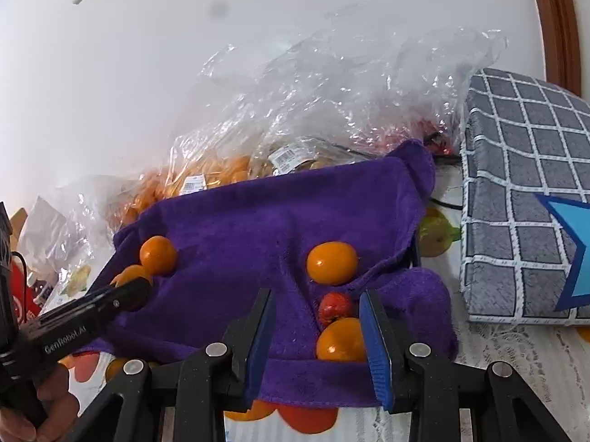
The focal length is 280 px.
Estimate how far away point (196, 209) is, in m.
0.332
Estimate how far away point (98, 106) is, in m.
0.413
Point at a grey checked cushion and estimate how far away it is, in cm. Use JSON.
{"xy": [533, 138], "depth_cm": 20.9}
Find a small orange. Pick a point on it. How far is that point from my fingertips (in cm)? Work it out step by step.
Where the fingertips would meet: at (319, 302), depth ≈ 12.9 cm
Small orange: at (331, 261), depth ≈ 19.2 cm
Forward = object depth − fingertip depth = 19.2 − 12.9 = 6.3 cm
Right of the fingertips ≈ 0.8 cm
Down from the fingertips ≈ -1.1 cm
Total distance = √(forward² + right² + down²) = √(6.3² + 0.8² + (-1.1)²) = 6.4 cm
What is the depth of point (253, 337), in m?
0.085
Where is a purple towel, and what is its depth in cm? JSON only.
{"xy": [240, 238], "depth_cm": 28.4}
